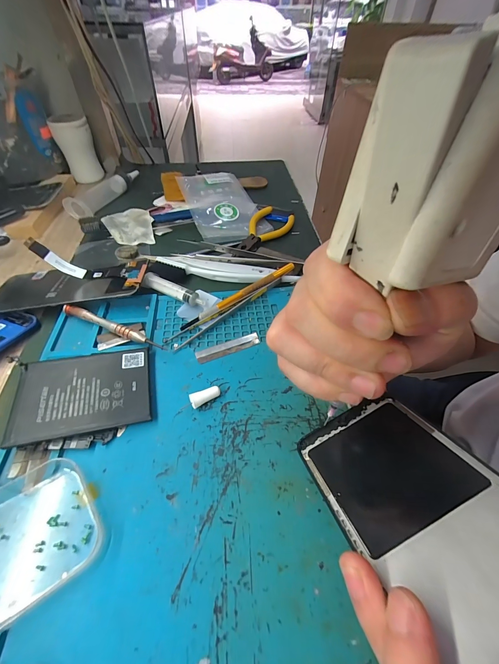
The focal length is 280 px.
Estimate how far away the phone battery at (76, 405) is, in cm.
20.4
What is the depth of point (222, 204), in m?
0.389
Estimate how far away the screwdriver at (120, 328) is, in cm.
24.8
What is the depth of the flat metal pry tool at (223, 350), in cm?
24.3
